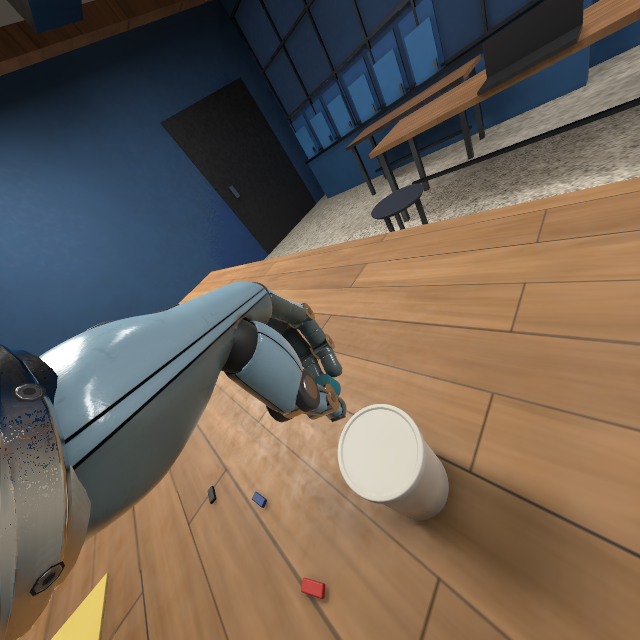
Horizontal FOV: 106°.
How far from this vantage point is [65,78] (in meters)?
2.903

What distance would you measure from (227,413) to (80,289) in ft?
12.527

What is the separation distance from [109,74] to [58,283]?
2.821m

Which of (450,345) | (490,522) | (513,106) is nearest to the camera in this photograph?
(490,522)

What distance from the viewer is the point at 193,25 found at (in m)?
3.710

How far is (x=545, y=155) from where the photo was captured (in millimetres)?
2009

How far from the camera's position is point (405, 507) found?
0.269m

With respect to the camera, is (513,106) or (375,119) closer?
(513,106)

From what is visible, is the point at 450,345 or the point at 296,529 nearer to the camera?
the point at 296,529

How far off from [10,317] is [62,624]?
383.8 cm

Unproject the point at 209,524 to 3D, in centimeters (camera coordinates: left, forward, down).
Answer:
(22.4, 48.5, 41.4)

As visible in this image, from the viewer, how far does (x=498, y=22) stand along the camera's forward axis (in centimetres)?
245.3

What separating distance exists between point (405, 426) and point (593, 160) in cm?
260.0

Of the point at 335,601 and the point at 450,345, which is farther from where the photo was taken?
the point at 450,345

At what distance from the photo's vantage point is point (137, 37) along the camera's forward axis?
10.821ft

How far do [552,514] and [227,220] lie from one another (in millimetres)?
4874

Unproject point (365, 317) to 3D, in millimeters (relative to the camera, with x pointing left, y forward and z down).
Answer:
(-123, 645, -7)

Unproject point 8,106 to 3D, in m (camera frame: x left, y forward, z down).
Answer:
(3.446, 2.649, -2.362)

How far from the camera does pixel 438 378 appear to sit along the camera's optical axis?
16.73 inches

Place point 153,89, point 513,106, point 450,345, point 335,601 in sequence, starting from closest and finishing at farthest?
1. point 335,601
2. point 450,345
3. point 513,106
4. point 153,89

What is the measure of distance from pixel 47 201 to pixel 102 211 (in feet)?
1.614

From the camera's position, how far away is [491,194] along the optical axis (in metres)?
2.063

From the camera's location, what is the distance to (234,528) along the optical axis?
0.450 meters
